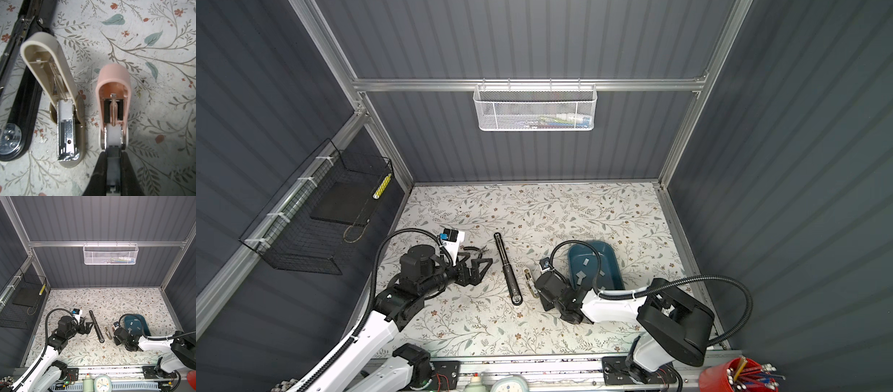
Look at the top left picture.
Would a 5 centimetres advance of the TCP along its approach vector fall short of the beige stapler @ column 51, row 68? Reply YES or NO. NO
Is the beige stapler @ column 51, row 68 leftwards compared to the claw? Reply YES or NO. YES
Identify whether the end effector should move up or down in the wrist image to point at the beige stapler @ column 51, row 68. up
